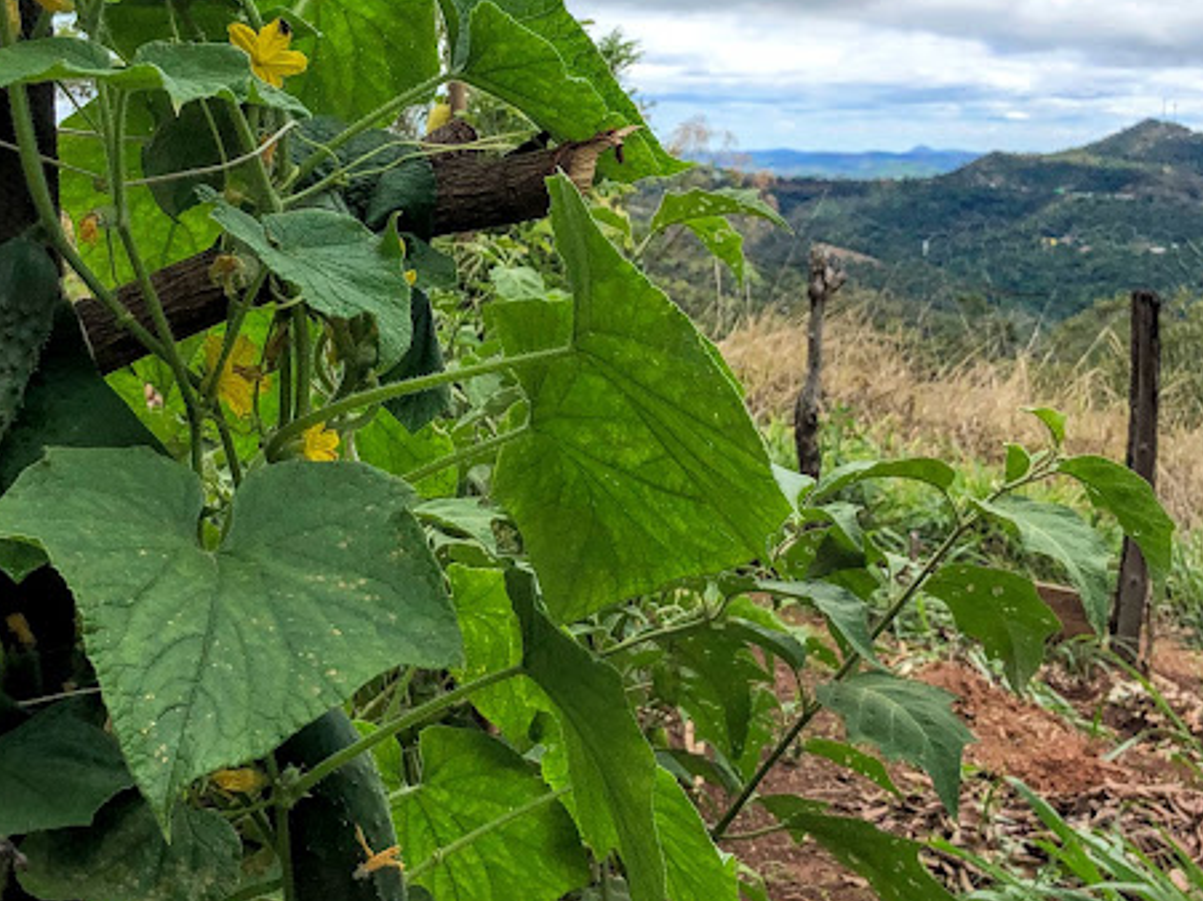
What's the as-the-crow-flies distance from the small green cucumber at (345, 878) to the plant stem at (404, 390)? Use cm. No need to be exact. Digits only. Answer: 20
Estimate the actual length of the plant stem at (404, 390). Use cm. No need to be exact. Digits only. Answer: 13
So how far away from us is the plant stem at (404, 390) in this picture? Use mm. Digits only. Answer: 876
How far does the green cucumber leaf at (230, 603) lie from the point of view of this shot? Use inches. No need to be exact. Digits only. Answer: 31
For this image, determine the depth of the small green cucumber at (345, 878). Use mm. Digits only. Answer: 890
